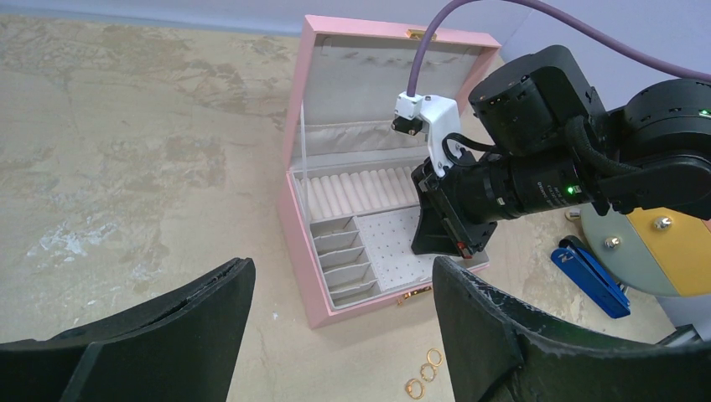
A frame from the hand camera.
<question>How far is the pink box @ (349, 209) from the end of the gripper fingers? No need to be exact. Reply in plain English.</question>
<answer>Straight-line range from the fingertips to the pink box: 286 millimetres.</answer>
